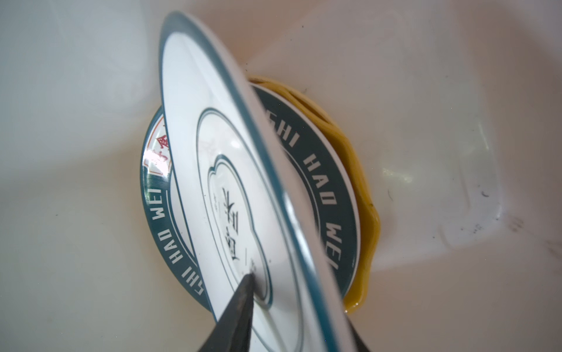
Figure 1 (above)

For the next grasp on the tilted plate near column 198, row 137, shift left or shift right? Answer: left
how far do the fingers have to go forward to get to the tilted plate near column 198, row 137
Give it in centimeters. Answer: 4.6 centimeters
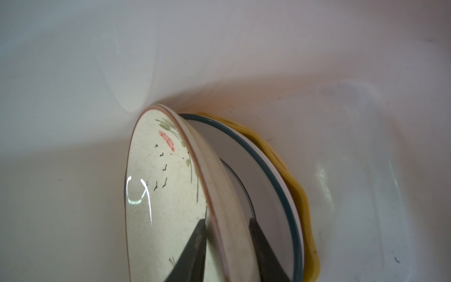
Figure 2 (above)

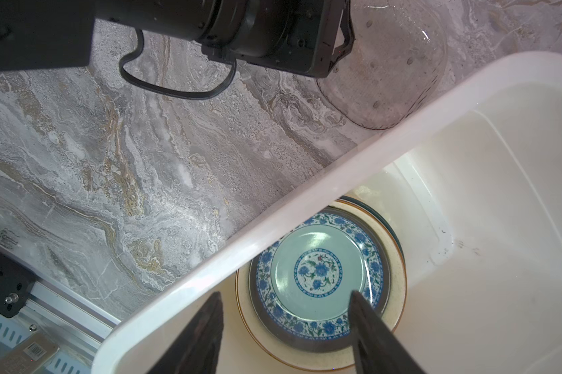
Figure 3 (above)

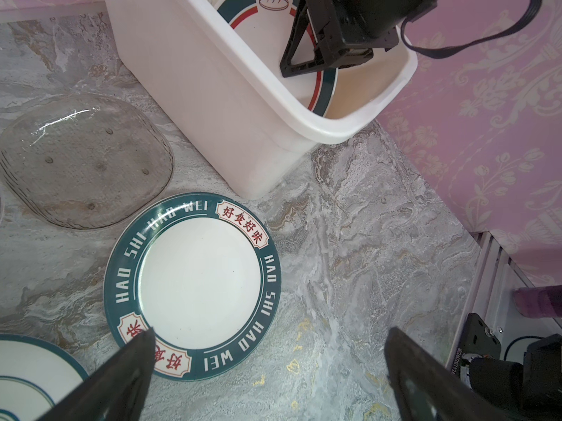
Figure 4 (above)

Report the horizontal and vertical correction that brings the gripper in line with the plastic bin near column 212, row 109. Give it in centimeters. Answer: 5.8 centimeters to the left; 6.3 centimeters up
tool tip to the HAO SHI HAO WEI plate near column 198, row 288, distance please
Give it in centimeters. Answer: 18.6 centimeters
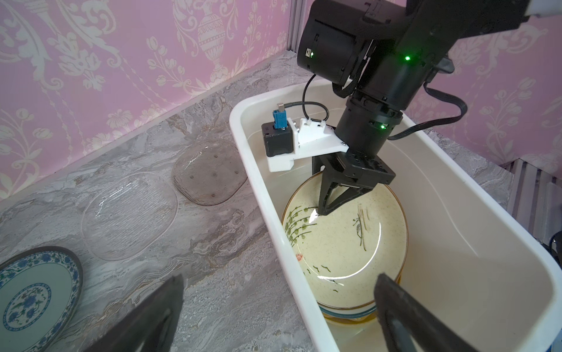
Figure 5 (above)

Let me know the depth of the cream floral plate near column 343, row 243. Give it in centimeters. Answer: 28.3 centimeters
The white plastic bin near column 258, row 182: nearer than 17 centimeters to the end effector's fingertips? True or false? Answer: true
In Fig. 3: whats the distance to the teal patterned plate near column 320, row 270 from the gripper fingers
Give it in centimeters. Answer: 17.2 centimeters
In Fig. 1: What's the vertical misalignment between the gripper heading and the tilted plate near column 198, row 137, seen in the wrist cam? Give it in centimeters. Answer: 5.4 centimeters up
